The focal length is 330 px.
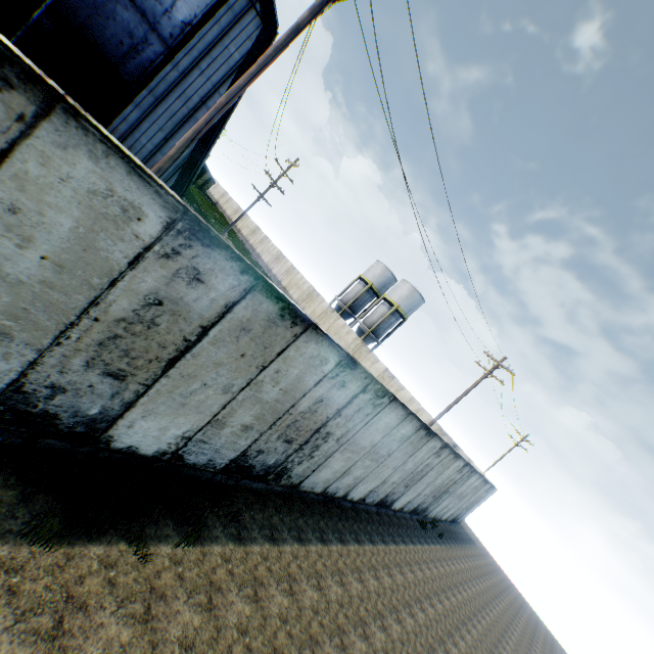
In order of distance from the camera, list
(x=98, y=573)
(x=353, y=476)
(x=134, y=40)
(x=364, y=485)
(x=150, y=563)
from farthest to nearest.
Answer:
(x=134, y=40) → (x=364, y=485) → (x=353, y=476) → (x=150, y=563) → (x=98, y=573)

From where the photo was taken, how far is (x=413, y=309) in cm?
4028

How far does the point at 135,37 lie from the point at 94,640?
2081 cm

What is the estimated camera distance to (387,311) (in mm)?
40281

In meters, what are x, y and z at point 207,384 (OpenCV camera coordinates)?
(-1.79, 0.87, 4.93)

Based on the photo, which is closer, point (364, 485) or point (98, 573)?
point (98, 573)

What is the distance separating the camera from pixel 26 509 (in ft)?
12.5

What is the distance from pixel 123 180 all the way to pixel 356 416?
20.2 ft

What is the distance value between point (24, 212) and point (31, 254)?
400 millimetres

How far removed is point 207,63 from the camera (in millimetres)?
16391

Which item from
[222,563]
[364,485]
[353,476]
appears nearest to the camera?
[222,563]

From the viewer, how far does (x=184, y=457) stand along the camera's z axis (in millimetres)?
5590

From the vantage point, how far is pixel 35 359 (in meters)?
3.59

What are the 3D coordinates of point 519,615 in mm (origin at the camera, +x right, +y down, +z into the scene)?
(10576, 15849, 17953)

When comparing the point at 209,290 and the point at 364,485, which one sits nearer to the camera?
the point at 209,290

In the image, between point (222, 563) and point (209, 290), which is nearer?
point (209, 290)

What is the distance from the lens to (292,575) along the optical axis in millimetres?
6438

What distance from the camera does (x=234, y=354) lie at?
4836mm

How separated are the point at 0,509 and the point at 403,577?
10.6 meters

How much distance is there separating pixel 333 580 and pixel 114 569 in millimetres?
5060

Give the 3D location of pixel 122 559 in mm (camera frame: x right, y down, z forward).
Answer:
(-2643, 2999, 4219)

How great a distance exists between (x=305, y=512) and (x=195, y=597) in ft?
13.8

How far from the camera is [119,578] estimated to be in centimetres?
403
